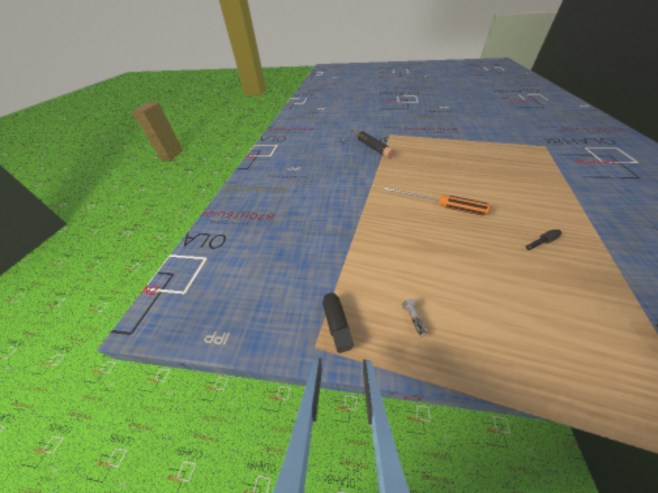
**Camera-to-bolt @ 414,317 range? Round it. Use a full sentence.**
The distance from the camera to the bolt @ 414,317 comes out to 21 centimeters.

**Are the camera and the marker @ 375,144 separated by more than 30 centimeters?**
Yes.

**What's the distance to the plug @ 337,322 from the camera position? Round it. Use a full sentence.**
Seen from the camera, the plug @ 337,322 lies at a depth of 21 centimeters.

**Estimate how far from the lens the point at 560,343 is. Round it. Use a full sentence.**
The camera is separated from the point at 560,343 by 20 centimeters.

**What depth does the camera see the screwdriver @ 456,204 at? Round it. Use a full sentence.**
The z-distance from the camera to the screwdriver @ 456,204 is 31 centimeters.

**Tell me how far it is between the point at 635,150 and the screwdriver @ 456,204. Round it. Use a full sentence.**
From the point at 635,150 to the screwdriver @ 456,204 it is 38 centimeters.

